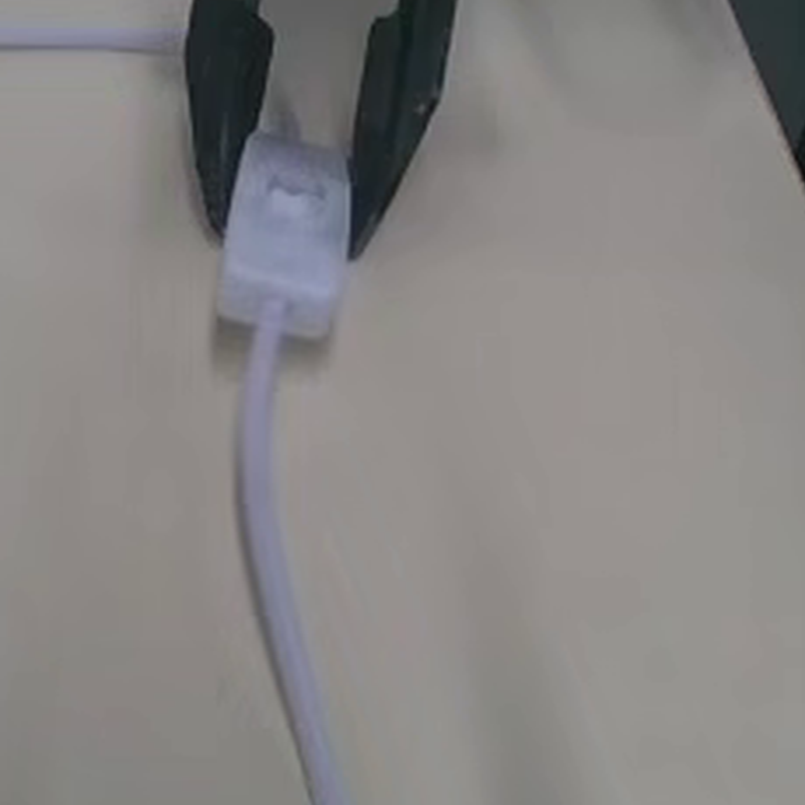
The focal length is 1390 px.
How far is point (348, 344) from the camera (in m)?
0.286
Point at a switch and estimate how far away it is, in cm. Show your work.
Location: (281, 250)
Edges: (229, 222), (344, 250)
Apparent size = sqrt((344 - 229)^2 + (250 - 222)^2) = 118 px
True size: about 2.5 cm
Distance = focal length * true size / apparent size = 1390 * 2.5 / 118 = 29.4 cm
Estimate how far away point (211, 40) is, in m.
0.310
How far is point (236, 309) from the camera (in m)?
0.284
